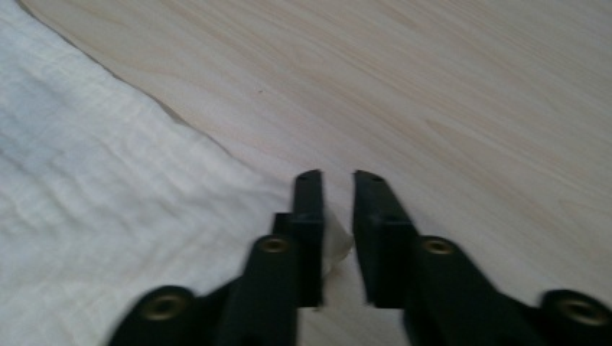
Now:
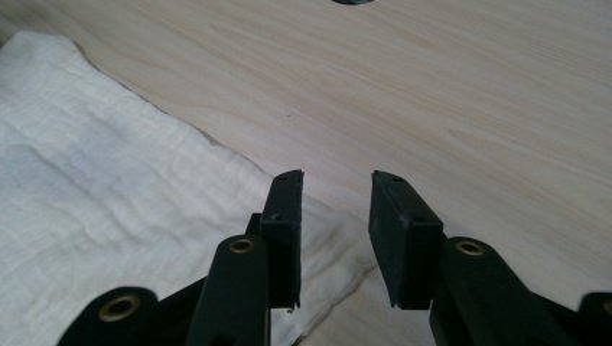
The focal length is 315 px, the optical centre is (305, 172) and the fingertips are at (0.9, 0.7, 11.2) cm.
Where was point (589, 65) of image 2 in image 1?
[564, 63]
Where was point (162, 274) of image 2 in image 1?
[108, 264]
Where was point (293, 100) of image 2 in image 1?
[265, 74]
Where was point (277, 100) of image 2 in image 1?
[248, 73]
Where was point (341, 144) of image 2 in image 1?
[315, 128]
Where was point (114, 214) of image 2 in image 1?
[53, 192]
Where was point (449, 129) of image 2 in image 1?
[426, 118]
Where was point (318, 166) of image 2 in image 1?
[289, 150]
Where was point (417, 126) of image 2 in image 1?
[395, 113]
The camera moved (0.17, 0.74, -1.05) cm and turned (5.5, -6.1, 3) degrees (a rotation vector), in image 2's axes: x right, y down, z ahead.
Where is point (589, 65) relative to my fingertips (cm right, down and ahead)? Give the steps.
Same point in image 1: (564, 63)
Lens distortion: small
Corrected for the turn = (564, 63) rotated by (-5.5, 6.1, -3) degrees = (610, 72)
Parallax in x = 610 - 589 = 21 px
Pixels from centre = 610 - 305 = 305 px
Depth = (focal length * move right - pixels from centre * move ahead) / parallax = (315 * 0.17 - 305 * (-1.05)) / 21 = (53.55 - (-320.25)) / 21 = 373.8 / 21 = 17.8 cm
Right of the camera ~ 16.2 cm
Down from the camera ~ -6.1 cm
Offset = (right, down, depth) - fingertips = (16.2, -6.1, 17.8) - (0.9, 0.7, 11.2) = (15.3, -6.8, 6.6) cm
Between the fingers? no
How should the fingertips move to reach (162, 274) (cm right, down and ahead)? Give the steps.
Same point in image 1: (108, 264)
Lens distortion: small
Corrected for the turn = (108, 264) rotated by (-5.5, 6.1, -3) degrees = (152, 301)
Parallax in y = 301 - 274 = 27 px
Pixels from centre = 301 - 172 = 129 px
Depth = (focal length * move down - pixels from centre * move ahead) / parallax = (315 * 0.74 - 129 * (-1.05)) / 27 = (233.1 - (-135.45)) / 27 = 368.55 / 27 = 13.7 cm
Right of the camera = (x - centre x) * depth / focal length = (162 - 305) * 13.7 / 315 = -6.2 cm
Down from the camera = (y - centre y) * depth / focal length = (274 - 172) * 13.7 / 315 = 4.4 cm
Offset = (right, down, depth) - fingertips = (-6.2, 4.4, 13.7) - (0.9, 0.7, 11.2) = (-7.1, 3.7, 2.5) cm
Between the fingers? no
